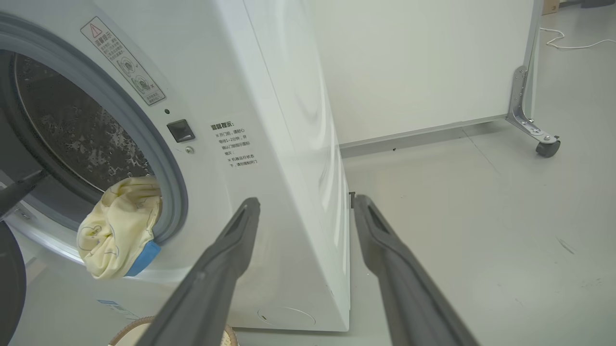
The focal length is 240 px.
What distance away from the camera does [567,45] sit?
4.024ft

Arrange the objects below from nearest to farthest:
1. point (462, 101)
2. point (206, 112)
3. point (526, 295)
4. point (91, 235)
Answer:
point (206, 112) → point (91, 235) → point (526, 295) → point (462, 101)

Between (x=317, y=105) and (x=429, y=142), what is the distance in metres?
0.639

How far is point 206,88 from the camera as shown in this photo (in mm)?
190

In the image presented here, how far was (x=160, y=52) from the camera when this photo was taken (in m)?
0.178

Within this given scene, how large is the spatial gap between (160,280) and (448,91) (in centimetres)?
90.1

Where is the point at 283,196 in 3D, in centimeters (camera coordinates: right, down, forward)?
(-2.5, 2.6, 24.9)

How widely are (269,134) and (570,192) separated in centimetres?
76.0

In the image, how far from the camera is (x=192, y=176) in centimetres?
27.2

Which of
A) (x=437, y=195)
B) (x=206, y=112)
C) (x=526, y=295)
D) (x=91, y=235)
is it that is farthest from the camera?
(x=437, y=195)

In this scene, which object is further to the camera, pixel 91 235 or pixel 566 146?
pixel 566 146

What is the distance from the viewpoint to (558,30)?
4.864ft

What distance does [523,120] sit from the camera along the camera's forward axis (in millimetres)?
740

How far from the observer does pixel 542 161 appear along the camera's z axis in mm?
660

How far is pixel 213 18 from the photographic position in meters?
0.161

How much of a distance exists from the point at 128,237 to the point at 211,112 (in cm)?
26.3

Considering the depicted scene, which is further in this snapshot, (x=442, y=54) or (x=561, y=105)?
(x=561, y=105)

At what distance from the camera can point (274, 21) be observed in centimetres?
24.3

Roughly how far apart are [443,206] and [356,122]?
382 mm

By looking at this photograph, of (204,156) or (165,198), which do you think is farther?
(165,198)

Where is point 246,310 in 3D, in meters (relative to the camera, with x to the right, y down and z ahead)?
(-0.109, 0.251, 0.430)

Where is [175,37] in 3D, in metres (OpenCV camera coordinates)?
(-0.095, -0.097, 0.171)

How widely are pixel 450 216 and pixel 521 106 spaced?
0.489 metres
